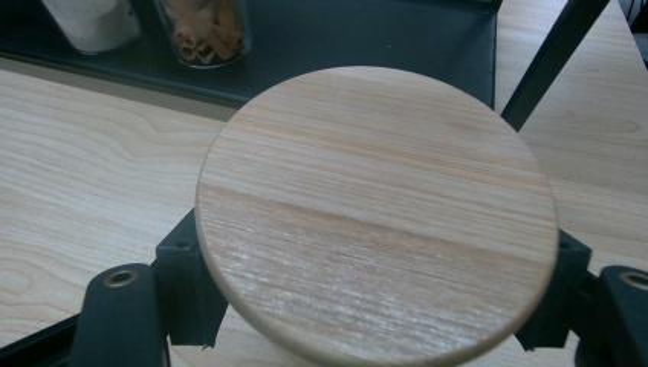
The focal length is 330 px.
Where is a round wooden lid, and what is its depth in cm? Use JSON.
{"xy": [378, 213], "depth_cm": 7.1}
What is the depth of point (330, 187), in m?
0.075
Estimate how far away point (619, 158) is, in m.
0.217
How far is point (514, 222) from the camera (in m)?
0.071
